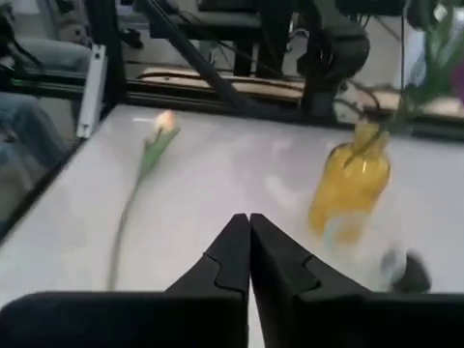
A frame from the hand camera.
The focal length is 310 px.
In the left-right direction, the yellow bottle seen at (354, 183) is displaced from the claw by 12.7 cm to the right.
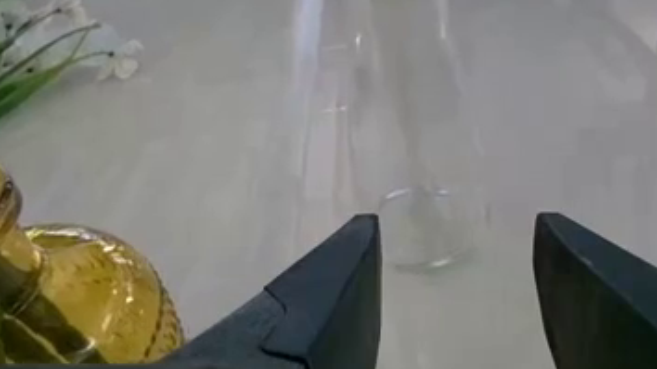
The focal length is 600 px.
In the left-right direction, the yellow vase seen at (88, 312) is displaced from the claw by 7.5 cm to the left.
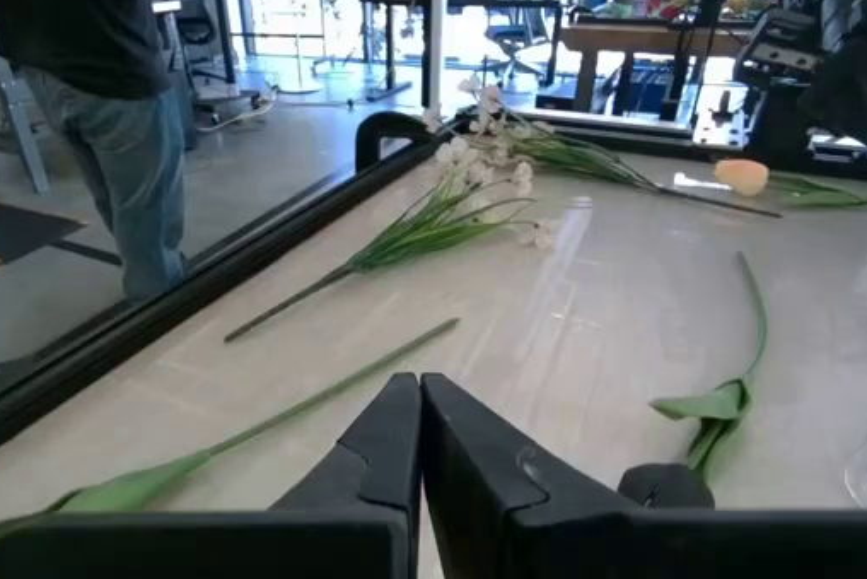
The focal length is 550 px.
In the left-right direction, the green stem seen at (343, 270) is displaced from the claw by 2.8 cm to the left.
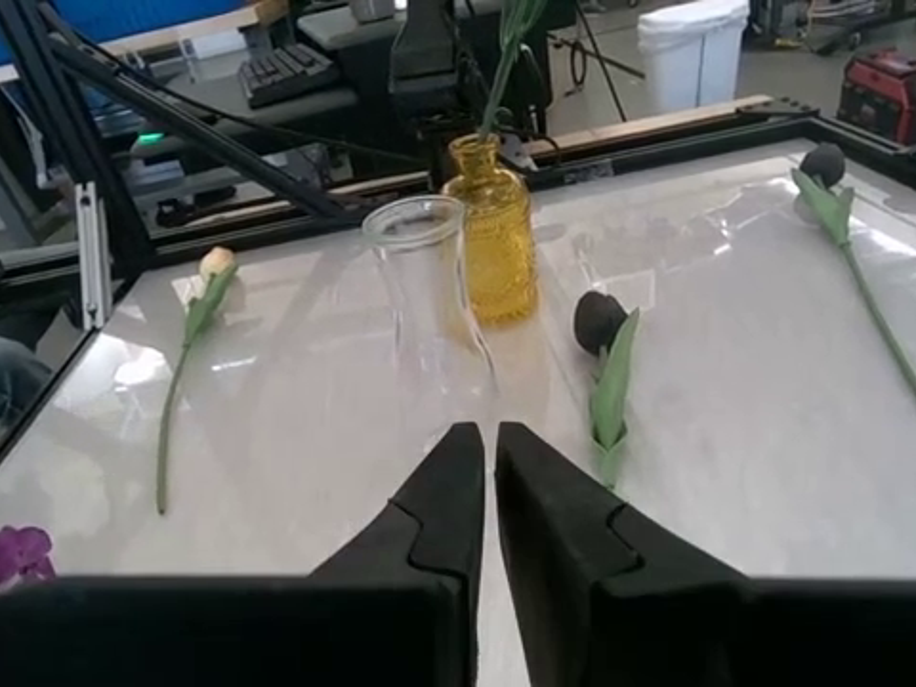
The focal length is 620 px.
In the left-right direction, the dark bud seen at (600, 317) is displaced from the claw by 9.4 cm to the right.
